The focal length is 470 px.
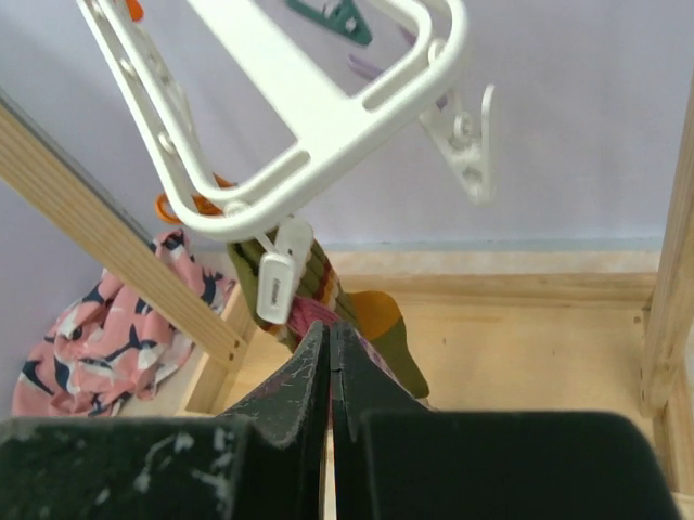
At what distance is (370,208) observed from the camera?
2.362 feet

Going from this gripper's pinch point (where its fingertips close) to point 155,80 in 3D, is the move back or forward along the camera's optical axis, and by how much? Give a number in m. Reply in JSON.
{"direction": "forward", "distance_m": 0.069}

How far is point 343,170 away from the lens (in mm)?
172

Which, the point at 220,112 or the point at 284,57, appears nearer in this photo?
the point at 284,57

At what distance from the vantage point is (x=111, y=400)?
70.4 centimetres

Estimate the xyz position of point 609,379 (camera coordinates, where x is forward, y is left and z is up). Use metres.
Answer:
(0.481, -0.272, -0.124)

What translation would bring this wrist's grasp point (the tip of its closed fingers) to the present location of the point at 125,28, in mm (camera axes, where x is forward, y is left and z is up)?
(87, 108, 139)

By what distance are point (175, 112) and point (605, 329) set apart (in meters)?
0.493

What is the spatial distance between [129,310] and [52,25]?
416mm

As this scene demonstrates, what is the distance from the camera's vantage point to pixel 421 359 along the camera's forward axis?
58.1cm

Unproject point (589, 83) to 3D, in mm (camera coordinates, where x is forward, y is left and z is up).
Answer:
(471, -245, 178)

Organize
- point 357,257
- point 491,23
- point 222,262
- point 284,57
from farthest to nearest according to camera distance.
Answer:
point 222,262, point 357,257, point 491,23, point 284,57

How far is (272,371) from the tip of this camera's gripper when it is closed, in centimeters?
53.8

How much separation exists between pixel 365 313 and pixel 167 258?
1.635ft

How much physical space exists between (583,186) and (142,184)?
72.0 cm

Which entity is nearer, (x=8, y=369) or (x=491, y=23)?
(x=491, y=23)

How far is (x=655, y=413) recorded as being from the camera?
1.416ft

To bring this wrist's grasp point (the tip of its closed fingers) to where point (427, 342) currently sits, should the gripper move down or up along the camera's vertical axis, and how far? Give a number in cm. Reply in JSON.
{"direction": "down", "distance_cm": 8.3}

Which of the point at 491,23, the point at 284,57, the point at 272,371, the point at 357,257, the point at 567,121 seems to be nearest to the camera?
the point at 284,57

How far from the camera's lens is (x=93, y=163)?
84.2cm

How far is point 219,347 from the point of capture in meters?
0.655

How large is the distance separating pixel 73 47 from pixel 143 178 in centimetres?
24.1

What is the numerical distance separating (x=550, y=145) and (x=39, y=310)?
0.856 m

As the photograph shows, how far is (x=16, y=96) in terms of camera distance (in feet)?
2.482

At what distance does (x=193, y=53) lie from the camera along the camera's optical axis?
1.958ft

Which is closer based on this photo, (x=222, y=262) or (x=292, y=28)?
(x=292, y=28)

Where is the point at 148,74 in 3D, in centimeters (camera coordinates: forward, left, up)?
(21.9, 9.3, 8.7)
